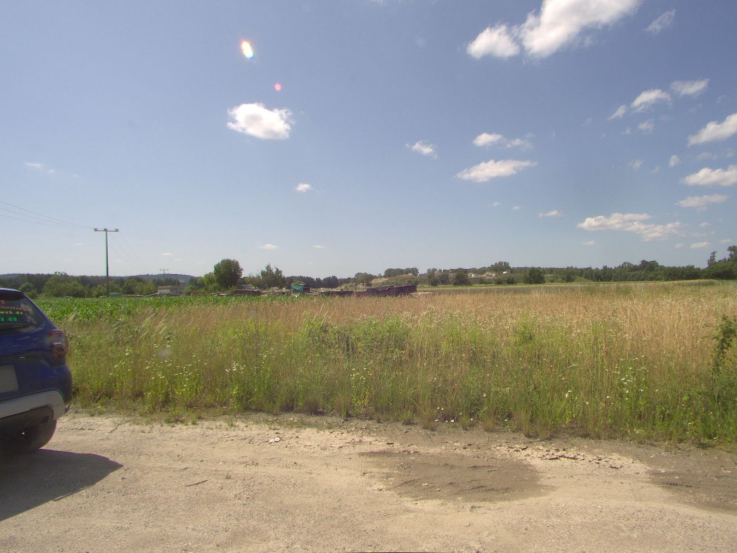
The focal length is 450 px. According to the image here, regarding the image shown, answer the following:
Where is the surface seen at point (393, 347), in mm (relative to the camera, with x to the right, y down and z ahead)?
(384, 1043, 6874)

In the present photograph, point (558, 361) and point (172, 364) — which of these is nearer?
point (558, 361)

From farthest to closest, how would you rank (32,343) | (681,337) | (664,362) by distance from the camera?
(681,337) > (664,362) > (32,343)

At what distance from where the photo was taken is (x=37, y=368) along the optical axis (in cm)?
404

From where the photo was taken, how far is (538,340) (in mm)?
5857

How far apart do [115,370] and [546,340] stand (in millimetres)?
6419

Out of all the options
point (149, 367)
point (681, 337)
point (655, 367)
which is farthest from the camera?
point (149, 367)

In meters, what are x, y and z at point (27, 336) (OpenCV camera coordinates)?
(-2.88, 0.49, 3.98)

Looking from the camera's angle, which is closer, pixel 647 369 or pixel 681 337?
pixel 647 369

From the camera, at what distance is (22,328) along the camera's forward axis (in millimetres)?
3902

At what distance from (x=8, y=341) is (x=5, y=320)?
26cm

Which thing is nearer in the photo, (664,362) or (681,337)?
(664,362)

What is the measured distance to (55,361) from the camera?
168 inches

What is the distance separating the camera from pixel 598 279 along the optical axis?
2829 centimetres

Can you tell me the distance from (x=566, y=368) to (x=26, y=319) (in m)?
6.27

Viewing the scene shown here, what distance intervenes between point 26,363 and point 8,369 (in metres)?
0.15

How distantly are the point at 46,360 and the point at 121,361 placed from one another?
12.6 ft

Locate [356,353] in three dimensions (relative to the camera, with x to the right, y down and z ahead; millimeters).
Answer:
(-193, 1284, 7817)

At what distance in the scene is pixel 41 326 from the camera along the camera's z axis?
13.6 ft

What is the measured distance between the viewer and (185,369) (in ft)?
23.7

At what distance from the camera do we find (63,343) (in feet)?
14.4

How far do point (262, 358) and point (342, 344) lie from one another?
1.17 meters

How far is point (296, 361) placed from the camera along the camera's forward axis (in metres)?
7.32
